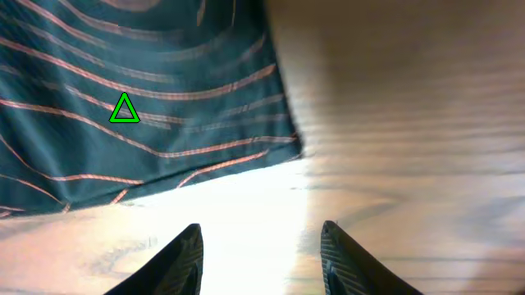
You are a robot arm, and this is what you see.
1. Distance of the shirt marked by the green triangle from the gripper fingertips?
0.082 meters.
